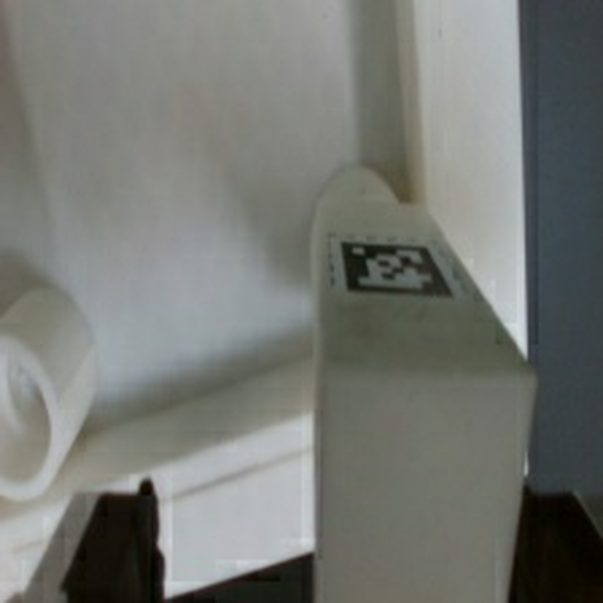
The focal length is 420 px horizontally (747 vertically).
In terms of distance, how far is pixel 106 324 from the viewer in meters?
0.152

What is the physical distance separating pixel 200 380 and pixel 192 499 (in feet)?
0.089

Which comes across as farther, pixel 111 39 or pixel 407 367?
pixel 111 39

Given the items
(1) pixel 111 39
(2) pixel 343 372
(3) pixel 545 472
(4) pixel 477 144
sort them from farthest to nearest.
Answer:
(3) pixel 545 472 > (1) pixel 111 39 > (4) pixel 477 144 > (2) pixel 343 372

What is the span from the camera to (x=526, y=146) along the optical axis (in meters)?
0.145

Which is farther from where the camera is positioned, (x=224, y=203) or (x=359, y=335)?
(x=224, y=203)

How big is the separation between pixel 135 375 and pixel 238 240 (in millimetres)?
48

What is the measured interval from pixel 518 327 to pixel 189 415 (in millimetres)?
107

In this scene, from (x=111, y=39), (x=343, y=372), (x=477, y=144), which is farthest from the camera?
(x=111, y=39)

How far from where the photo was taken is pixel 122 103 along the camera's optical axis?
13.9 centimetres

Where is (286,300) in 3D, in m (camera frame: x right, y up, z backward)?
(-0.007, -0.001, -0.149)

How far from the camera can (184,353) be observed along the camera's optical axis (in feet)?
0.504

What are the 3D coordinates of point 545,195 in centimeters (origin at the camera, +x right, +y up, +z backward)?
(8.3, 2.0, -14.8)

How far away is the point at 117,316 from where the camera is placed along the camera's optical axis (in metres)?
0.151

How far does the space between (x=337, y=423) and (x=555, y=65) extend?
0.401 ft

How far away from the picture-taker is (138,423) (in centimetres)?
15.5

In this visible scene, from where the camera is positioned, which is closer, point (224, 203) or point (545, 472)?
point (224, 203)

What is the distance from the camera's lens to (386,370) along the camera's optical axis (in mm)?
62

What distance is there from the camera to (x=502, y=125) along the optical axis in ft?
0.376

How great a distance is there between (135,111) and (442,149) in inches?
3.80

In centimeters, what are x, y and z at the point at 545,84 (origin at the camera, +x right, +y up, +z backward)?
(7.9, 4.0, -14.2)

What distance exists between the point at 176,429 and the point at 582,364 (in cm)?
14.9

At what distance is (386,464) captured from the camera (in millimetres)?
64
